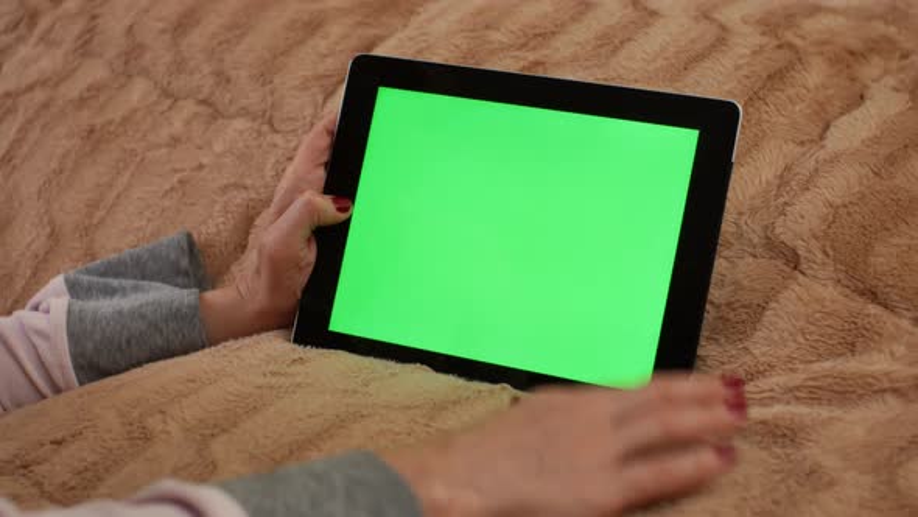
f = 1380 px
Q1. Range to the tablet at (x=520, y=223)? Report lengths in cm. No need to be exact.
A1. It's about 83 centimetres away.

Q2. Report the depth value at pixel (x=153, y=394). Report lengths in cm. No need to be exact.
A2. Roughly 79 centimetres.

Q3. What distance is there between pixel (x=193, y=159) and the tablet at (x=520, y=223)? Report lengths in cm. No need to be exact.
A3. Around 30 centimetres.

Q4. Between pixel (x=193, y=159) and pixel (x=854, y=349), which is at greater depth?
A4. The more distant is pixel (x=193, y=159).

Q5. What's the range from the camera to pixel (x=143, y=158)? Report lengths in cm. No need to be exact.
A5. 103 centimetres.

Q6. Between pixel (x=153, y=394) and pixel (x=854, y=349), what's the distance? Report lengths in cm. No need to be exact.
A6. Around 40 centimetres, point to point.

